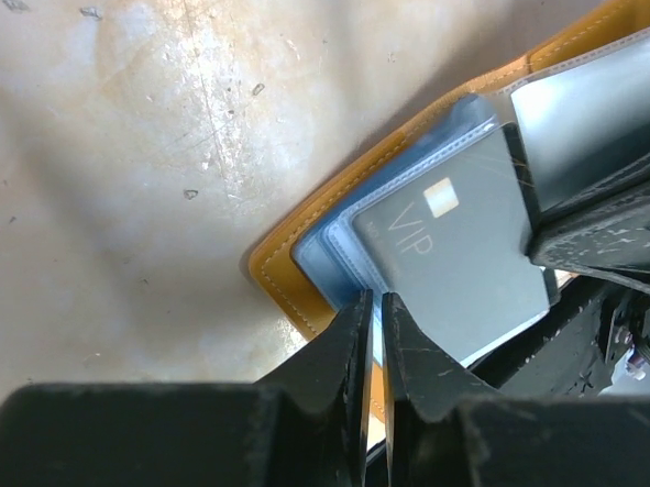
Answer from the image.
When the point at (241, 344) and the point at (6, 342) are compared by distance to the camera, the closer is the point at (6, 342).
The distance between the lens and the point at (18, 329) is 10 centimeters.
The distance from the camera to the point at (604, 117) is 14 centimeters.
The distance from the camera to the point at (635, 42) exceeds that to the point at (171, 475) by 9 centimeters.
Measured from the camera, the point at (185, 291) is 12 centimeters away.
